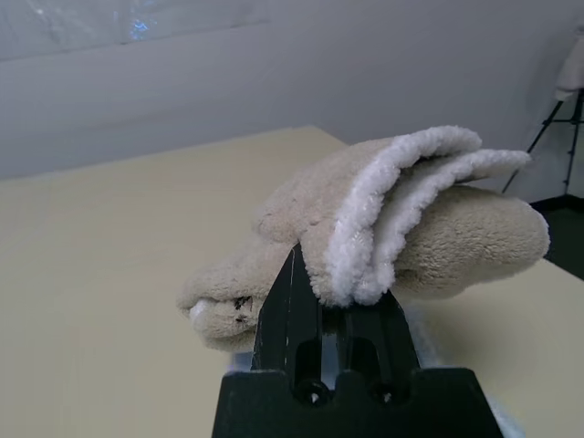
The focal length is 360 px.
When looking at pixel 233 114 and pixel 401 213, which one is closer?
pixel 401 213

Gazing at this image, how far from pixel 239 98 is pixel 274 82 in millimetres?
106

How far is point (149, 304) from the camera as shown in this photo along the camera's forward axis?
0.35 m

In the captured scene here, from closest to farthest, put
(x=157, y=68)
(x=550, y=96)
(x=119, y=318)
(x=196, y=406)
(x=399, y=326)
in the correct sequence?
1. (x=399, y=326)
2. (x=196, y=406)
3. (x=119, y=318)
4. (x=157, y=68)
5. (x=550, y=96)

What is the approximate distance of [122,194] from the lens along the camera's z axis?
645mm

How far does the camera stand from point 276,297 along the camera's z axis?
0.09m

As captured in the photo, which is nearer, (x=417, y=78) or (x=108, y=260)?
(x=108, y=260)

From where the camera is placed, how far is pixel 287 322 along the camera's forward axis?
0.09 m

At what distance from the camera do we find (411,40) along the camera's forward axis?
40.73 inches

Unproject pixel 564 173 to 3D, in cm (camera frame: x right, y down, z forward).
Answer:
(120.7, -20.0, 153.7)

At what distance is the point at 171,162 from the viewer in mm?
791

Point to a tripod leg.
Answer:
[541, 132]

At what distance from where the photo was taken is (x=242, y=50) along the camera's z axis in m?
0.94

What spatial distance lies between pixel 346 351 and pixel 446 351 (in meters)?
0.20

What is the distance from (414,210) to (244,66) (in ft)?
3.16

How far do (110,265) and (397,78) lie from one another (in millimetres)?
982

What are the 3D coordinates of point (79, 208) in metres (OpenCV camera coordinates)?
(-0.355, -0.019, 0.613)

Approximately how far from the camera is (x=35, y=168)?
93.9 centimetres
